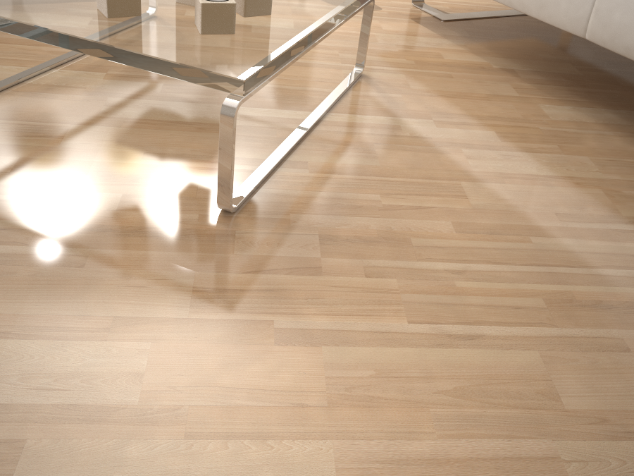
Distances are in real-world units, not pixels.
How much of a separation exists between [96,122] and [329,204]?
0.55 m

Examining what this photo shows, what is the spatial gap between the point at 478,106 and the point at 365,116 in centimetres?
33

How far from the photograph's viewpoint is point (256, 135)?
1.33 meters

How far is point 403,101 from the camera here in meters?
1.56

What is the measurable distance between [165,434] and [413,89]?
3.82 ft

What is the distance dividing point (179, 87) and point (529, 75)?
41.1 inches

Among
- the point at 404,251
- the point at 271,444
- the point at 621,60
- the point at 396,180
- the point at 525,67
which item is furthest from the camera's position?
the point at 621,60

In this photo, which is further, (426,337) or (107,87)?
(107,87)

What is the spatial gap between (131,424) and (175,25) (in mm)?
716

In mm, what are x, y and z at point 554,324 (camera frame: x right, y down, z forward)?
(359, 129, 961)

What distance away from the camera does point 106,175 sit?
1.15m

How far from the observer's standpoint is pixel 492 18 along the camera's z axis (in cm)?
226

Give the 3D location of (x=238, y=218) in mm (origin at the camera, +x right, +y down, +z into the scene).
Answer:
(-137, -34, 1087)

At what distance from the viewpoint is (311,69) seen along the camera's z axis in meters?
1.67

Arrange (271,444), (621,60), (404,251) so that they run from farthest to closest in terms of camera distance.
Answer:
(621,60), (404,251), (271,444)

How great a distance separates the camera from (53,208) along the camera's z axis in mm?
1054

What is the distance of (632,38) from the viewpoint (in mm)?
1414

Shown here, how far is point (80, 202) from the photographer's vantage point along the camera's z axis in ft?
3.53

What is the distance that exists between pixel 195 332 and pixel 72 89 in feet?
2.70

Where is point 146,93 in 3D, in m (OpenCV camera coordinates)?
(-0.41, -0.34, 1.44)

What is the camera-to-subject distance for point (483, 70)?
71.0 inches

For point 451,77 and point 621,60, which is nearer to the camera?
point 451,77

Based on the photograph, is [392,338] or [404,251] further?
[404,251]
